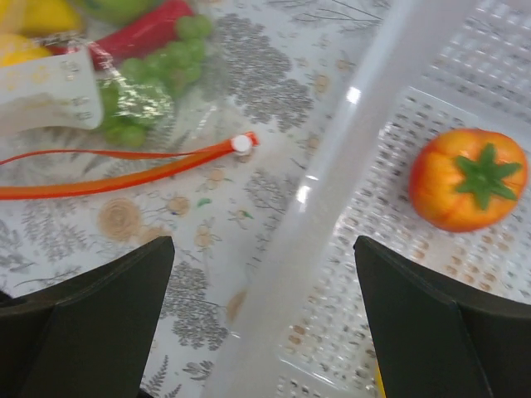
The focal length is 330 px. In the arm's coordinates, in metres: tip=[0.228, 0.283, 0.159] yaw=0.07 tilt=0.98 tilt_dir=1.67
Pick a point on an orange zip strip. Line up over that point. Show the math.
Orange zip strip: pixel (197, 157)
Spot straight below the gripper: (272, 241)
Error right in the image ≈ -0.067 m
Error up in the image ≈ 0.075 m
Image right, in the arm's axes = (cos(yaw), sin(yaw)) = (cos(0.07), sin(0.07)) = (0.998, 0.070)
Image up, in the arm's axes = (-sin(yaw), cos(yaw)) = (-0.070, 0.998)
Move = error right * image right + error up * image up = -0.067 * (0.998, 0.070) + 0.075 * (-0.070, 0.998) = (-0.072, 0.070) m
Target = tip + move = (0.228, 0.283) + (-0.072, 0.070) = (0.156, 0.353) m
Length of the move = sqrt((-0.072)^2 + 0.070^2) = 0.100 m
Lined up to begin with (within 0.02 m)? 0.100 >= 0.02, so no
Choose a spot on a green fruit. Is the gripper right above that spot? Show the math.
Green fruit: pixel (194, 45)
Spot straight below the gripper: (272, 241)
Error right in the image ≈ -0.071 m
Error up in the image ≈ 0.181 m
Image right, in the arm's axes = (cos(yaw), sin(yaw)) = (cos(0.07), sin(0.07)) = (0.998, 0.070)
Image up, in the arm's axes = (-sin(yaw), cos(yaw)) = (-0.070, 0.998)
Move = error right * image right + error up * image up = -0.071 * (0.998, 0.070) + 0.181 * (-0.070, 0.998) = (-0.084, 0.176) m
Target = tip + move = (0.228, 0.283) + (-0.084, 0.176) = (0.144, 0.459) m
Length of the move = sqrt((-0.084)^2 + 0.176^2) = 0.195 m
Lined up (within 0.02 m)? 0.195 >= 0.02, so no
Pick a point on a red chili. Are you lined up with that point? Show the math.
Red chili: pixel (150, 32)
Spot straight below the gripper: (272, 241)
Error right in the image ≈ -0.107 m
Error up in the image ≈ 0.185 m
Image right, in the arm's axes = (cos(yaw), sin(yaw)) = (cos(0.07), sin(0.07)) = (0.998, 0.070)
Image up, in the arm's axes = (-sin(yaw), cos(yaw)) = (-0.070, 0.998)
Move = error right * image right + error up * image up = -0.107 * (0.998, 0.070) + 0.185 * (-0.070, 0.998) = (-0.120, 0.177) m
Target = tip + move = (0.228, 0.283) + (-0.120, 0.177) = (0.108, 0.460) m
Length of the move = sqrt((-0.120)^2 + 0.177^2) = 0.214 m
Lined up (within 0.02 m)? 0.214 >= 0.02, so no
